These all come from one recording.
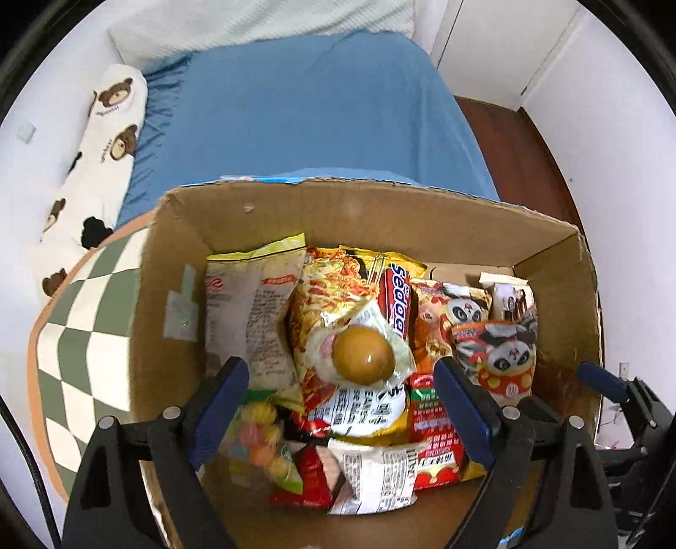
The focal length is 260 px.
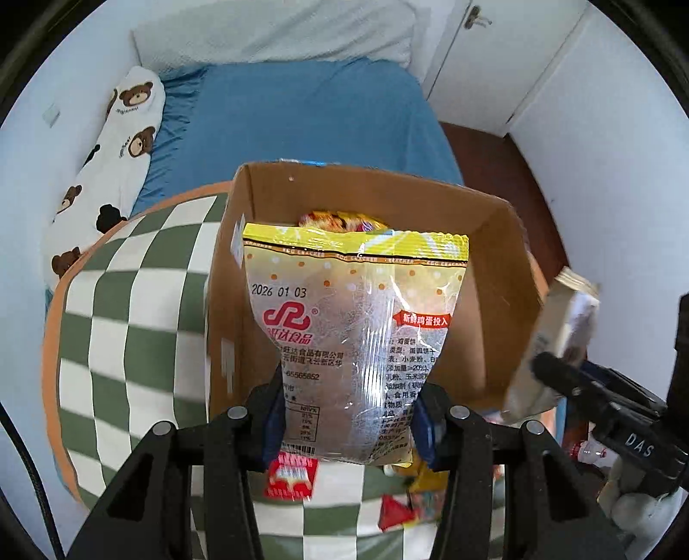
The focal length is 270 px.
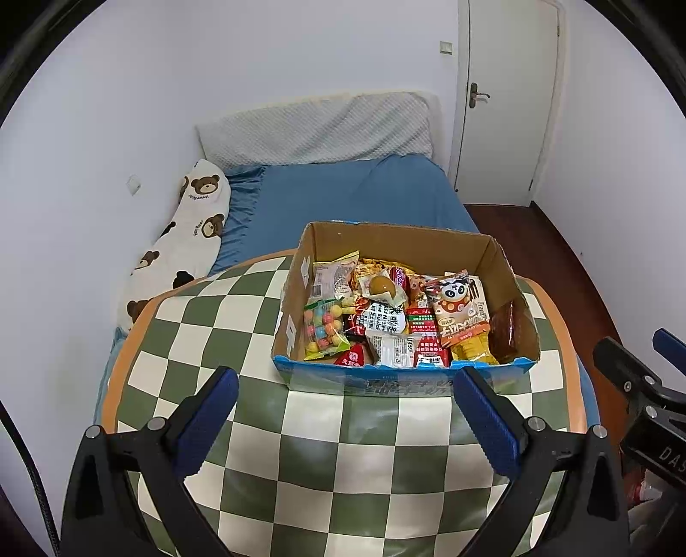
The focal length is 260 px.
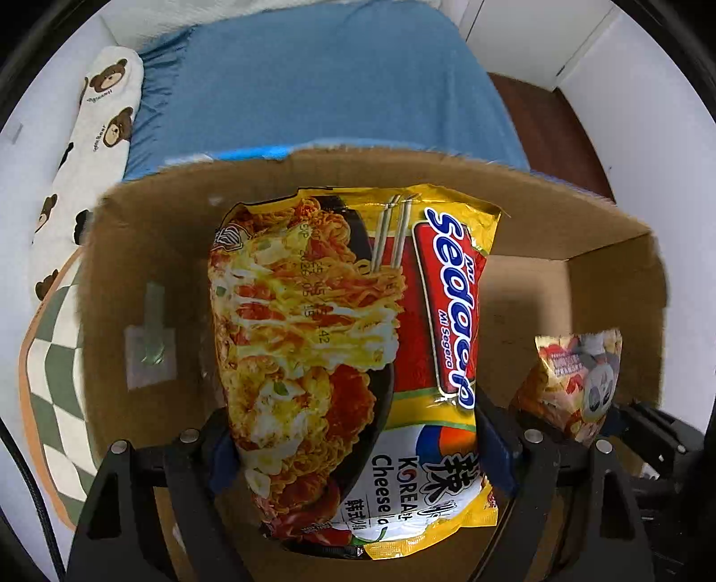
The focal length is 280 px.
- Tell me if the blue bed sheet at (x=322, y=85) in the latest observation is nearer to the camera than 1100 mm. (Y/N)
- Y
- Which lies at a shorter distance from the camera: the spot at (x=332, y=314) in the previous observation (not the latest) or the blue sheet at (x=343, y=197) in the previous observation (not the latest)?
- the spot at (x=332, y=314) in the previous observation (not the latest)
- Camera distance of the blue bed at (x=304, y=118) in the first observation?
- 611 mm
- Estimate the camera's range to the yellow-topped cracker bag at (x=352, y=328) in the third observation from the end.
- 84 mm
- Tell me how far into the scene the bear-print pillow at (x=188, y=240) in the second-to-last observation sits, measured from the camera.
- 1056 mm
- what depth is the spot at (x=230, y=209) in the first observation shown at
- 146 mm
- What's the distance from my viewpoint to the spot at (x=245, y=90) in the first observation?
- 647 mm
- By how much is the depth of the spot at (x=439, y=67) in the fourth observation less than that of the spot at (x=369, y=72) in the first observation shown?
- 146 mm
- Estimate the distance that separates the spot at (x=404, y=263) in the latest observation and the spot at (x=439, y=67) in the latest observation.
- 774 mm
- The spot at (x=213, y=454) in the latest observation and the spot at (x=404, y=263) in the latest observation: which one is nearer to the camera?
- the spot at (x=213, y=454) in the latest observation
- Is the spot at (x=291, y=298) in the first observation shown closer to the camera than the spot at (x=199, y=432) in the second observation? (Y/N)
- N
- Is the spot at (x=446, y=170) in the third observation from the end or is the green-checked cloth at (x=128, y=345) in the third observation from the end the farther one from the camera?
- the spot at (x=446, y=170) in the third observation from the end
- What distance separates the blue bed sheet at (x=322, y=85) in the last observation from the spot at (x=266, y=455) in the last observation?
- 710 mm
